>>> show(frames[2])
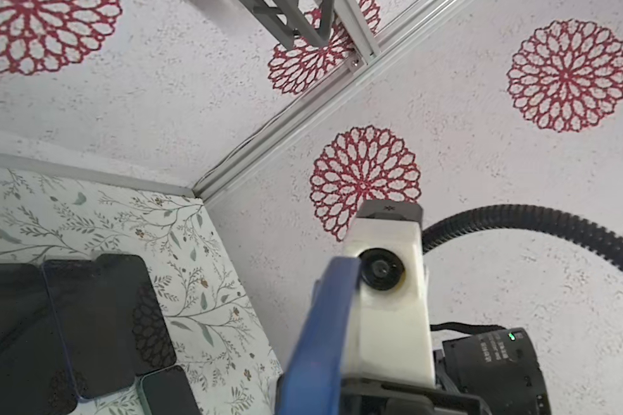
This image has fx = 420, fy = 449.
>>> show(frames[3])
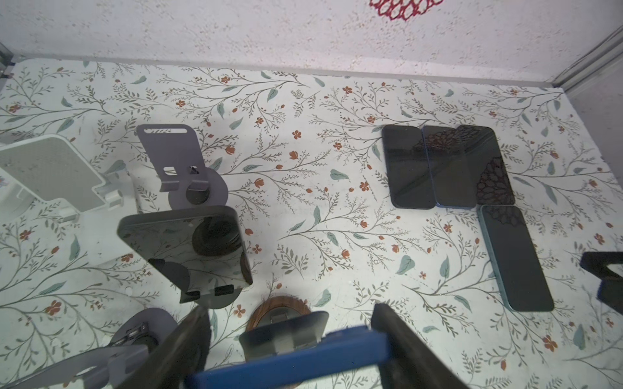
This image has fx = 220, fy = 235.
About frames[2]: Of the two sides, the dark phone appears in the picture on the left.
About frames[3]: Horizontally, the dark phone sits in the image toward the right.
